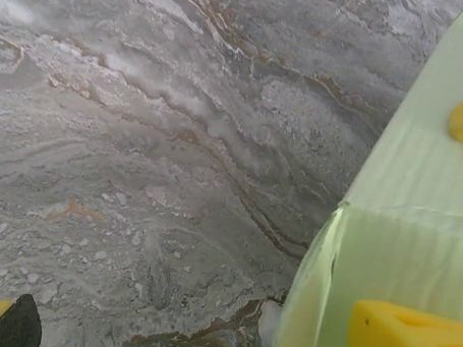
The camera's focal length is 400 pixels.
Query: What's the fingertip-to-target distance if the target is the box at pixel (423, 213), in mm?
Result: Approx. 59 mm
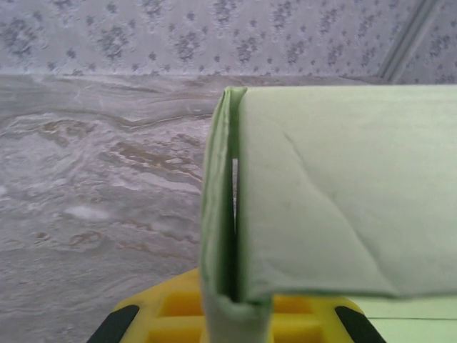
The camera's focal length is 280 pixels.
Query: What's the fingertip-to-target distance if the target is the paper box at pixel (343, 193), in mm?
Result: Approx. 51 mm
